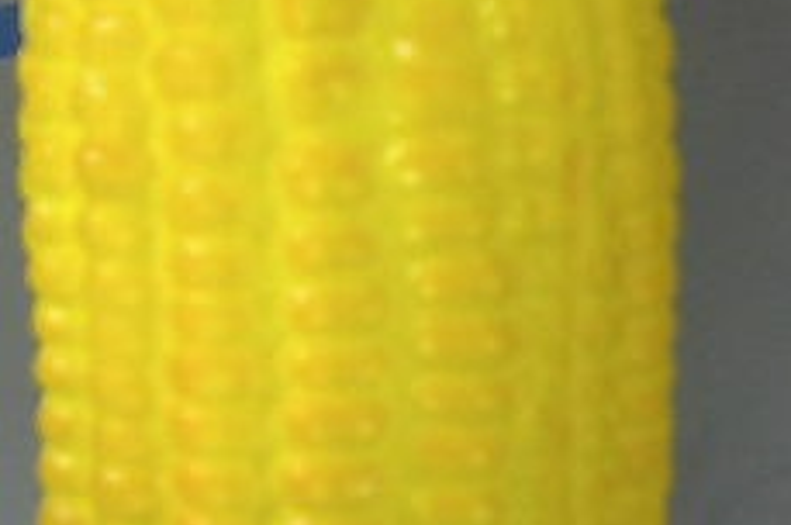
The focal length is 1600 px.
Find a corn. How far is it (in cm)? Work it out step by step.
Location: (350, 164)
Edges: (43, 397), (671, 397)
Span in the image = 671 - 43 = 628 px
Actual span ≈ 4.5 cm
Depth = focal length · actual span / span in the image = 1600 · 4.5 / 628 = 11.5 cm
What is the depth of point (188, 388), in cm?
10.8
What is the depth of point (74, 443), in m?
0.114
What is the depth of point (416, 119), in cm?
10.5
